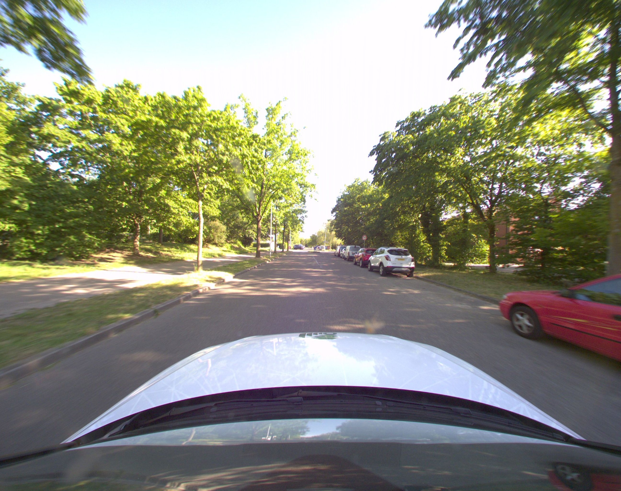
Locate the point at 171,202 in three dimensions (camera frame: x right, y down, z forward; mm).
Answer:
(-9208, -2650, 14943)

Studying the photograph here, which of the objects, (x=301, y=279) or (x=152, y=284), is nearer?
(x=152, y=284)

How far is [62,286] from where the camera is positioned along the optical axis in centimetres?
715

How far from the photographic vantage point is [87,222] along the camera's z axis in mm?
11918

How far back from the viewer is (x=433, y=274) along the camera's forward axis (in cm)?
1280

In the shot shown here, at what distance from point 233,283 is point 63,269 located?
299 inches

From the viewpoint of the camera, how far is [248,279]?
1067 centimetres

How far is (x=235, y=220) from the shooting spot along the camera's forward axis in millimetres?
37595

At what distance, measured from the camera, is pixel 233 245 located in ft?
119

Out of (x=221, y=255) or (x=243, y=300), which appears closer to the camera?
(x=243, y=300)

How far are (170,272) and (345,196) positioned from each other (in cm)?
3015

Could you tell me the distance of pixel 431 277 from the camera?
463 inches

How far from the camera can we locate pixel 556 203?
1095 centimetres

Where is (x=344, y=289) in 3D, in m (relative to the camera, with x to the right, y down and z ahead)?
(1.05, 1.57, 8.15)

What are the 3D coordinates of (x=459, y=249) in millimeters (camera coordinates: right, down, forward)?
(9645, 378, 15530)

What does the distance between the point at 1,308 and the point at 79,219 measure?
8.58 meters

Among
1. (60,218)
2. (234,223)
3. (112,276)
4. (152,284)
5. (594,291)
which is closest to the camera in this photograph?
(594,291)

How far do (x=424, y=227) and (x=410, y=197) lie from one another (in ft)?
12.9

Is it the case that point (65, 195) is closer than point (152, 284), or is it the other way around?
point (152, 284)

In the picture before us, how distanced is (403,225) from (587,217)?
11.4 meters

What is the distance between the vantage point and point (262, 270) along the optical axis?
15.0 m

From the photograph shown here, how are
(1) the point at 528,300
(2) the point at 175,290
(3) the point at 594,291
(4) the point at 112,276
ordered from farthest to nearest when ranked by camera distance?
(4) the point at 112,276, (2) the point at 175,290, (1) the point at 528,300, (3) the point at 594,291

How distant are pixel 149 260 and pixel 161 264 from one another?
126cm
